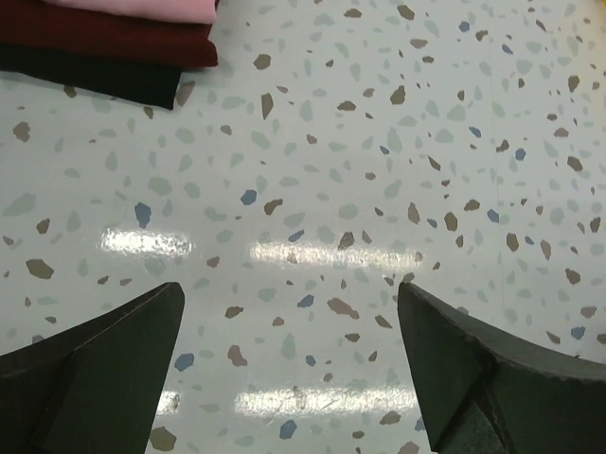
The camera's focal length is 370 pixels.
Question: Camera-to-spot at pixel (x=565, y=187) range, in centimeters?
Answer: approx. 39.9 cm

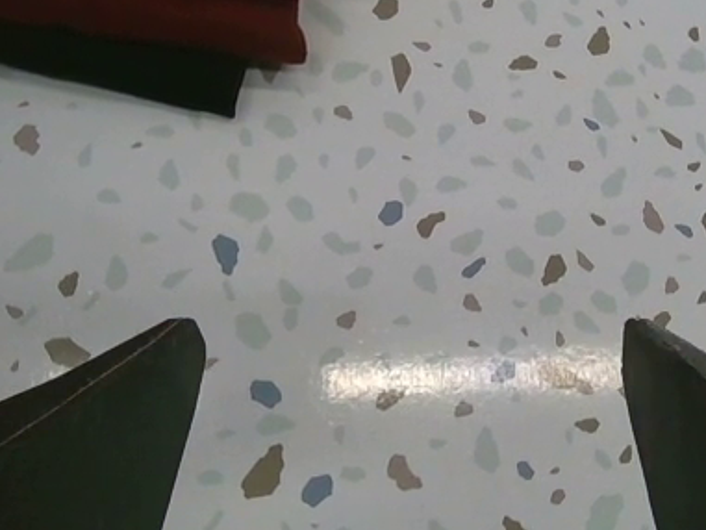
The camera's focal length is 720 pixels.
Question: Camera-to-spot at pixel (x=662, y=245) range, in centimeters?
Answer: approx. 40.4 cm

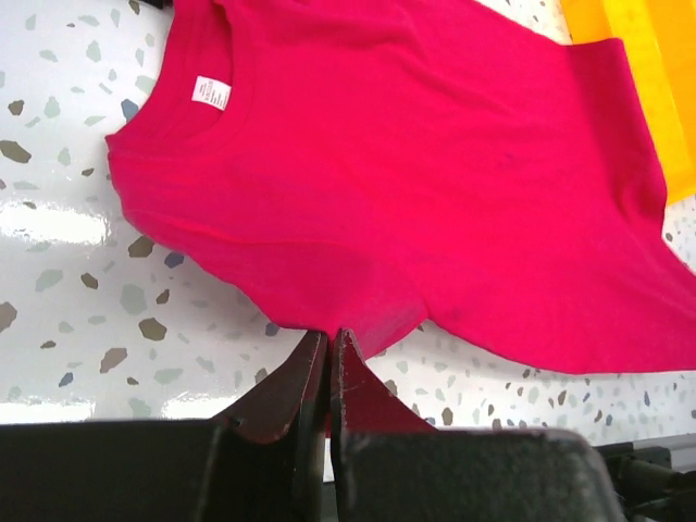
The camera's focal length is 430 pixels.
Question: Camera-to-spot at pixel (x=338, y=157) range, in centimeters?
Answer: approx. 41.0 cm

